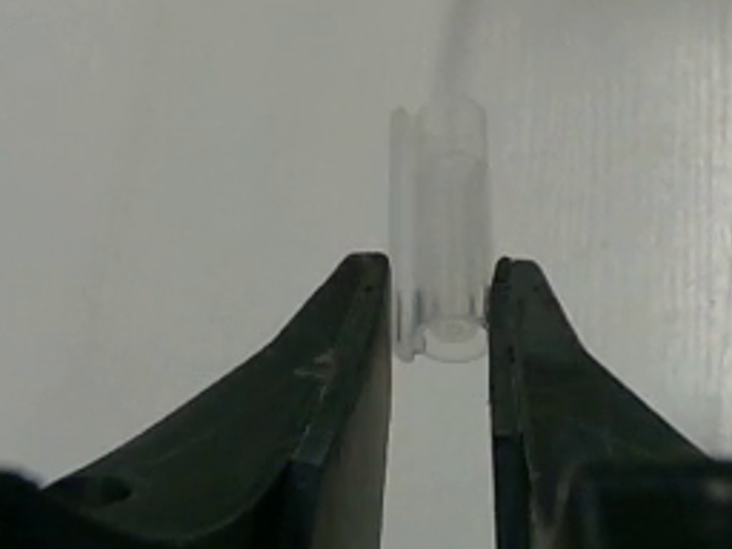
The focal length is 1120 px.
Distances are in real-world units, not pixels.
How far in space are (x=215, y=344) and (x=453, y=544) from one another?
10.4 centimetres

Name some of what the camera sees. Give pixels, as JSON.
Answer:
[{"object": "clear tape ring", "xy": [438, 178]}]

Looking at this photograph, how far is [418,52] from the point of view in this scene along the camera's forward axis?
14.77 inches

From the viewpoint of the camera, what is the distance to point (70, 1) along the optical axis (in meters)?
0.44

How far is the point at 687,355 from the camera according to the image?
31.5cm

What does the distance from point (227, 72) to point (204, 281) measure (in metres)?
0.08

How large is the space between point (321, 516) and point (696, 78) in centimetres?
27.8

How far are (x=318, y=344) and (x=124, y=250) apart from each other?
30.0 cm

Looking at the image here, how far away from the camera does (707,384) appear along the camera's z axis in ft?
1.02

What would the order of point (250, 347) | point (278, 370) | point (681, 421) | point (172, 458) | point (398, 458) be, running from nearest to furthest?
point (172, 458) < point (278, 370) < point (681, 421) < point (398, 458) < point (250, 347)

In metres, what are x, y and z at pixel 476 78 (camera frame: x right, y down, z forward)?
(0.036, -0.065, 0.364)

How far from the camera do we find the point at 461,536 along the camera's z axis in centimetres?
32.9

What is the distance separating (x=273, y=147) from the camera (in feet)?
1.27

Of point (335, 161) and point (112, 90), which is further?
point (112, 90)

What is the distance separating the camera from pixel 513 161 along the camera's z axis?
1.151ft

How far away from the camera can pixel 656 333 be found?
320mm

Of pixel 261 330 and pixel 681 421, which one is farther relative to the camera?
pixel 261 330

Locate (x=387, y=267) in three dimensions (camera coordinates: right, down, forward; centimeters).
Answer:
(0.3, -0.1, 14.4)
